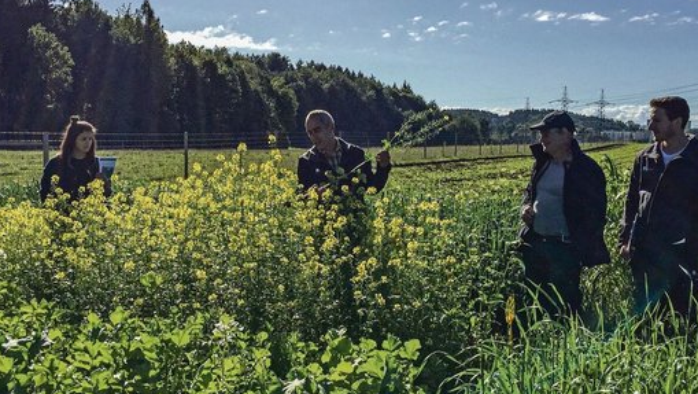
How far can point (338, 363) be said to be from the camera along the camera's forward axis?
8.71 feet

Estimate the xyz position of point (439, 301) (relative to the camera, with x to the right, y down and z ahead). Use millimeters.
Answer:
(557, 641, 4464)

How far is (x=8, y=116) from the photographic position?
49.1 m

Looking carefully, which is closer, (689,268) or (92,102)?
(689,268)

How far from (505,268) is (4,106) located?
50.4 m

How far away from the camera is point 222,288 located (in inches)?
171

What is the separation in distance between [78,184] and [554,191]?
4.07 metres

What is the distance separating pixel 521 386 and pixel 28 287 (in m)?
3.62

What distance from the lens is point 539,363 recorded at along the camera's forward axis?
2892 millimetres

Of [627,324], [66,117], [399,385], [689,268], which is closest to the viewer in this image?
[399,385]

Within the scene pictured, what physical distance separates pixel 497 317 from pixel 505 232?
1.01 meters

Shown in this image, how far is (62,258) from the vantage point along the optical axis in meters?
5.14

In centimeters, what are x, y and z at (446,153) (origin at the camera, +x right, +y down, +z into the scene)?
(647, -291, 4819)

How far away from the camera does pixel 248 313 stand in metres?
4.27

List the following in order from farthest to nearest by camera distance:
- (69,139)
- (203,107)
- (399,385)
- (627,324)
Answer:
(203,107)
(69,139)
(627,324)
(399,385)

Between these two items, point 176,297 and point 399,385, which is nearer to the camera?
point 399,385

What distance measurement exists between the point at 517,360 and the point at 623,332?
0.77 meters

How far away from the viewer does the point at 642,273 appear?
15.4 feet

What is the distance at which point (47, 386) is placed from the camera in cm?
245

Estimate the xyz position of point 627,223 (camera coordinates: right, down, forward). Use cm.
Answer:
(187, 17, 484)

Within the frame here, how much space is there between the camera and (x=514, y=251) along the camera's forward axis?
5.09 m

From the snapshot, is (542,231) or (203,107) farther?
(203,107)

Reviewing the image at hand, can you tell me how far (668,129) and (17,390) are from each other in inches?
146
